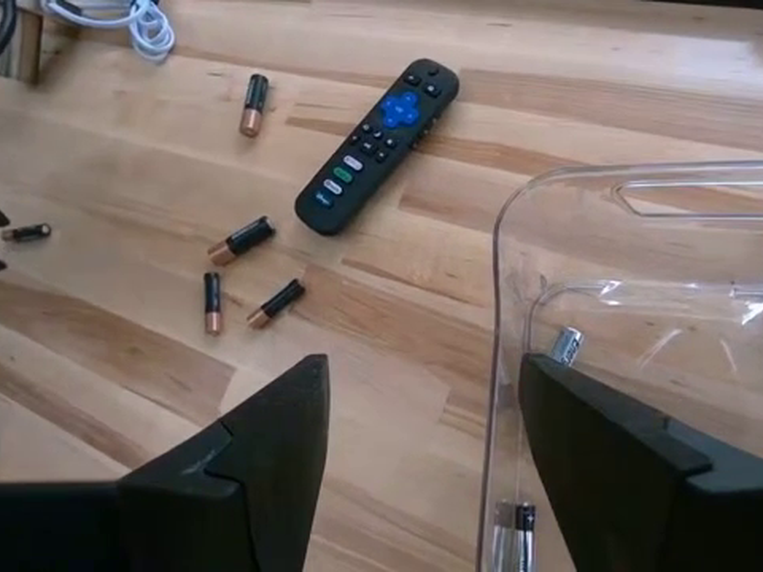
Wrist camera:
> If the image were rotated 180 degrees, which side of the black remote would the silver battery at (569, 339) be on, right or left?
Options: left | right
left
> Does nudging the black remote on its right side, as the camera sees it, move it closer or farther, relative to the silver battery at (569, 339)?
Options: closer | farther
farther
